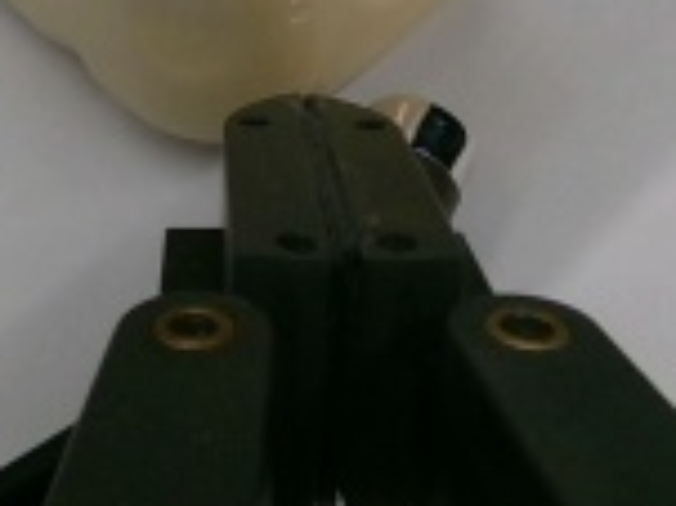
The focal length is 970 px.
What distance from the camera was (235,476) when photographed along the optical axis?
0.195 feet

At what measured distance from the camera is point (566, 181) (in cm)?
16.4

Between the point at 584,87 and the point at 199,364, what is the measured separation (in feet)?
0.406

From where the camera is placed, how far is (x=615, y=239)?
0.160 metres

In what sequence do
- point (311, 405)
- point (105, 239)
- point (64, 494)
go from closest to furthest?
point (64, 494) < point (311, 405) < point (105, 239)

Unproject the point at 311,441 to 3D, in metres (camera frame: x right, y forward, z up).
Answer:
(-0.003, 0.083, -0.016)

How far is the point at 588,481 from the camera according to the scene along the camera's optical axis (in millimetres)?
61

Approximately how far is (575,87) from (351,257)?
10.4 centimetres

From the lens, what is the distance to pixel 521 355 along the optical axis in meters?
0.073

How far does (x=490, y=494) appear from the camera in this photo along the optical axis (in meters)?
0.070

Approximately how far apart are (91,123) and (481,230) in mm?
66

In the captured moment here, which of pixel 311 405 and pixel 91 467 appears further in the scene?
pixel 311 405

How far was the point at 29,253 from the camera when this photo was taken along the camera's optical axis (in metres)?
0.146

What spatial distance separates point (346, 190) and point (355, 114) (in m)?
0.027

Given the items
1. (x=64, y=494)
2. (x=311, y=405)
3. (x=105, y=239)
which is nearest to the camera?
(x=64, y=494)

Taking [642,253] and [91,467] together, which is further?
[642,253]

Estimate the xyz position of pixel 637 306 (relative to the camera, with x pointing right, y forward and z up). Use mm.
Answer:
(45, 155, -8)

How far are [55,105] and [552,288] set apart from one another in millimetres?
86

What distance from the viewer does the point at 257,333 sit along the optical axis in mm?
72

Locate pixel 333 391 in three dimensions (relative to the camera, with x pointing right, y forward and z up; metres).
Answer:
(-0.001, 0.085, -0.012)

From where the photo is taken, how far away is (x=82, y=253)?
0.147 meters

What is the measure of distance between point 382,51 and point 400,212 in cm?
7.9
